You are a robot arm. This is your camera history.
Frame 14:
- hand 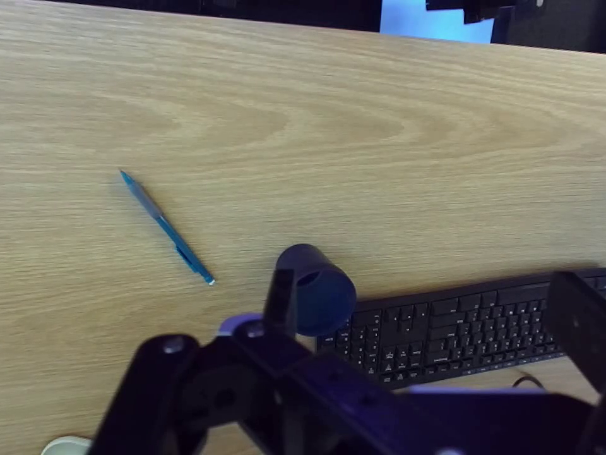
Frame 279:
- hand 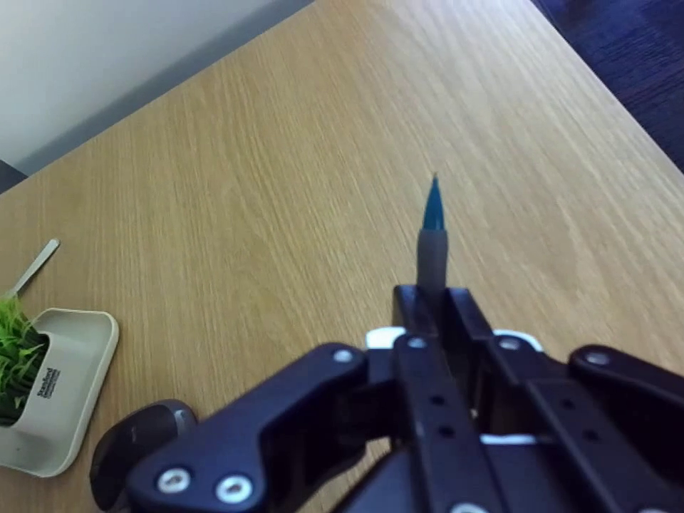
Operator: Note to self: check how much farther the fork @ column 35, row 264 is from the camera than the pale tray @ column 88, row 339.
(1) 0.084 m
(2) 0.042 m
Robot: (1) 0.084 m
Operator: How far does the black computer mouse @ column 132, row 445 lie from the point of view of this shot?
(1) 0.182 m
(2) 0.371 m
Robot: (2) 0.371 m
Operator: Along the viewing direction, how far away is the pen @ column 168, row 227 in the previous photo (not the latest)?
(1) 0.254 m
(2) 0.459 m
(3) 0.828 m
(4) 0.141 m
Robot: (2) 0.459 m
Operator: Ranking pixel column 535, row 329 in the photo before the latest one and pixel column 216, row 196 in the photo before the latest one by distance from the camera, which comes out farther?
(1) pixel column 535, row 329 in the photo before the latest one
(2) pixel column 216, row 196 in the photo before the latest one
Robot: (1) pixel column 535, row 329 in the photo before the latest one
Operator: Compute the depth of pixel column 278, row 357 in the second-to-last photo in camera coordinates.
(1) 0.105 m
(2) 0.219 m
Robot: (1) 0.105 m
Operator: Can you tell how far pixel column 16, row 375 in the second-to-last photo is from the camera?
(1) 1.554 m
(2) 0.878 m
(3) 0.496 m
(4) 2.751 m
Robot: (3) 0.496 m
